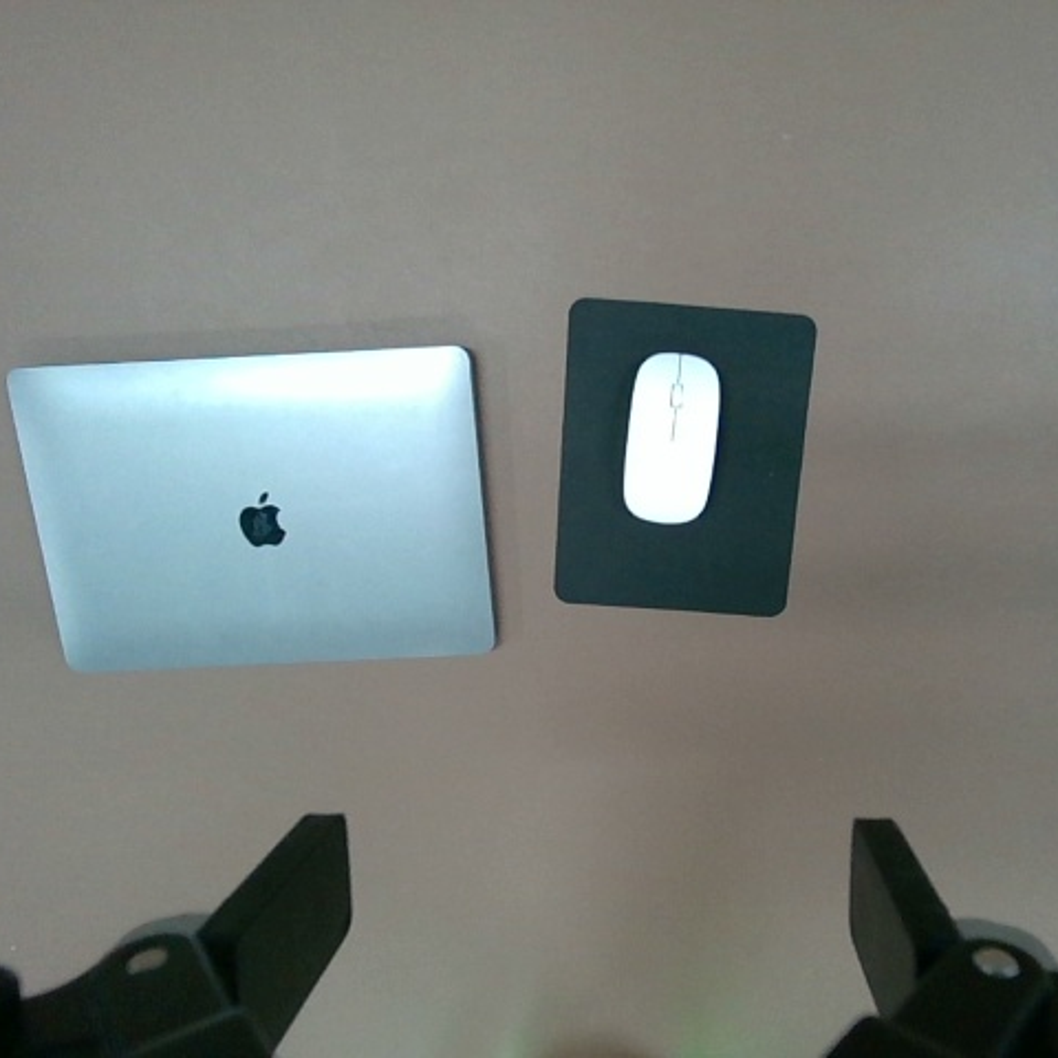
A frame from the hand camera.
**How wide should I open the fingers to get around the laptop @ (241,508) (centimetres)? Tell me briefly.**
The laptop @ (241,508) measures 21.2 centimetres across.

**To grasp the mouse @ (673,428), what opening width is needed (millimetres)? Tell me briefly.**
To fit around the mouse @ (673,428), the fingers should spread 58 millimetres.

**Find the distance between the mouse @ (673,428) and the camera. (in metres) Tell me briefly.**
From where the picture was taken, the mouse @ (673,428) is about 0.558 metres away.

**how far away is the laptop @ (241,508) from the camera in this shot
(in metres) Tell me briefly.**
The laptop @ (241,508) appears at a camera distance of 0.580 metres.

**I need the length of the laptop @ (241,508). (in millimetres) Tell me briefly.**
Lengthwise, the laptop @ (241,508) comes in at around 306 millimetres.

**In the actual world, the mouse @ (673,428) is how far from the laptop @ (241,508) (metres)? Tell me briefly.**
The mouse @ (673,428) and the laptop @ (241,508) sit about 0.299 metres from each other.

